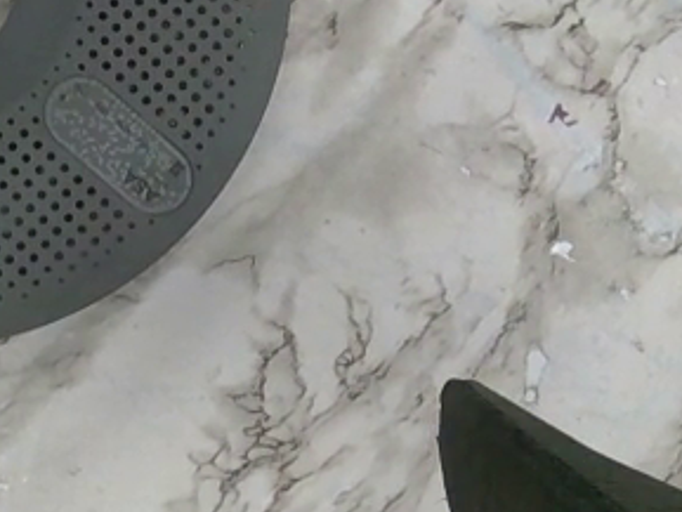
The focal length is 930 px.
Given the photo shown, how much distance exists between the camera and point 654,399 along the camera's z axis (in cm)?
34.3

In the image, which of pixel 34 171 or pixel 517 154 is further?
pixel 517 154

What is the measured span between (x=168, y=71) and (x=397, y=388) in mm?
140

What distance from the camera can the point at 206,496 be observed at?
310 mm

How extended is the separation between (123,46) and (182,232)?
0.051m

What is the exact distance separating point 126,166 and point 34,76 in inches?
1.32

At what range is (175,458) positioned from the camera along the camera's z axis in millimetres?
307

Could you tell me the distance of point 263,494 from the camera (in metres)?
0.314

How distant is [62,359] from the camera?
300 mm

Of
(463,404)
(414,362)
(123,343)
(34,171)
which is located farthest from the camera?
(414,362)

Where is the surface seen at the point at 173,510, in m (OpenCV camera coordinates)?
(-0.057, 0.087, 0.307)

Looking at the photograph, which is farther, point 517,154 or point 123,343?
point 517,154

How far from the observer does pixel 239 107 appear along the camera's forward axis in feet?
0.807

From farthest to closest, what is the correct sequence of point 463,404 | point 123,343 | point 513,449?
point 123,343, point 463,404, point 513,449

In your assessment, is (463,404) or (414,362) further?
(414,362)

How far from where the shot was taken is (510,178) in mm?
332

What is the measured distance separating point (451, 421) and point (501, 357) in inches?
7.44

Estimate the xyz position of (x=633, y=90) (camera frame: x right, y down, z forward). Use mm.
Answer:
(100, -57, 342)

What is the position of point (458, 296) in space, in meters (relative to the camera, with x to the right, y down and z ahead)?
(0.040, 0.014, 0.328)

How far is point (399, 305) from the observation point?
1.063 feet

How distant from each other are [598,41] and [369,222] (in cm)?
10.3

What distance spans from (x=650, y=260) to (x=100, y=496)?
208mm

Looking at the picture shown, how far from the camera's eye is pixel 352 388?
0.320 m
